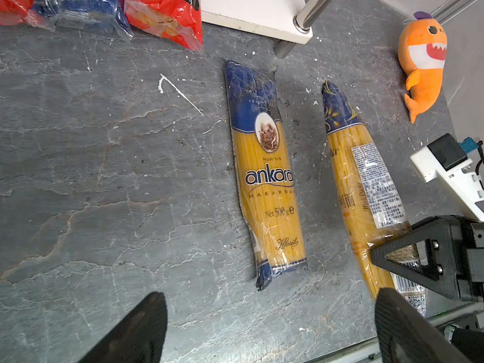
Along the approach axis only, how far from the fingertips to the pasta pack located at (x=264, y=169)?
~23.9 centimeters

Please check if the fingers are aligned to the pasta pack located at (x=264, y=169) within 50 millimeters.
nope

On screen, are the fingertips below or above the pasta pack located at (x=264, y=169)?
below

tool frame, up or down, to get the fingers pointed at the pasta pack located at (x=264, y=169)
down

